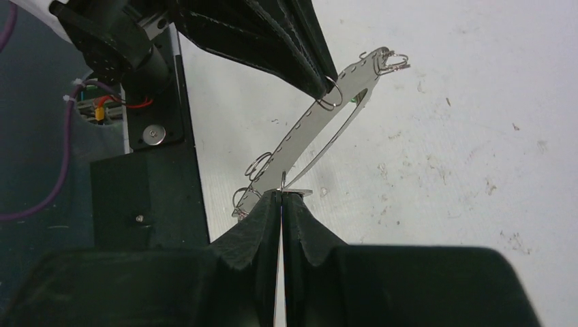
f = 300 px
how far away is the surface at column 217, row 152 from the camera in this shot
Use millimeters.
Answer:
383 millimeters
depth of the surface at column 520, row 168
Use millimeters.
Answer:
373 millimeters
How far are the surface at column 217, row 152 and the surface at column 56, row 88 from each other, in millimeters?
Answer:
253 millimeters
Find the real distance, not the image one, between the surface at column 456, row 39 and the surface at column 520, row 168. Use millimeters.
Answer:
205 millimeters
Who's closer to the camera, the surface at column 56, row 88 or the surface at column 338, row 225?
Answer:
The surface at column 338, row 225
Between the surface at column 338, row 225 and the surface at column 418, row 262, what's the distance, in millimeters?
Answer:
330 millimeters
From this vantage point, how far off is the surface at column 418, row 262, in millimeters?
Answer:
33 millimeters
